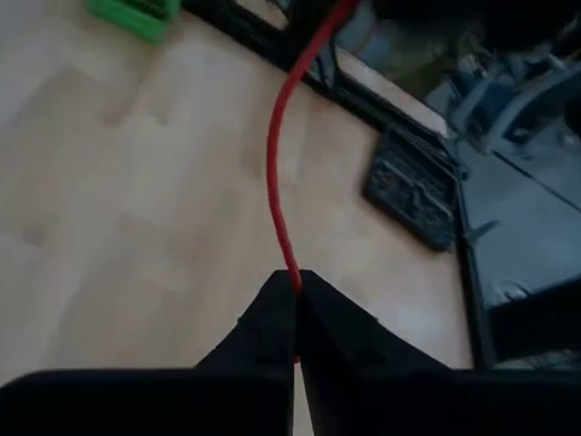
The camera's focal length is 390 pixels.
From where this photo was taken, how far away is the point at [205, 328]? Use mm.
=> 360 millimeters
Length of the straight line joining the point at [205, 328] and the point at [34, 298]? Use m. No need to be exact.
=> 0.14 meters
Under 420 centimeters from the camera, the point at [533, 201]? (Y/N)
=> Y
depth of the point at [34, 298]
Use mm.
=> 293 millimeters
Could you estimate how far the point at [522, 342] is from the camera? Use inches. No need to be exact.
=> 41 inches
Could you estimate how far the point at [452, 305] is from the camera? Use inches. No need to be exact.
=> 23 inches
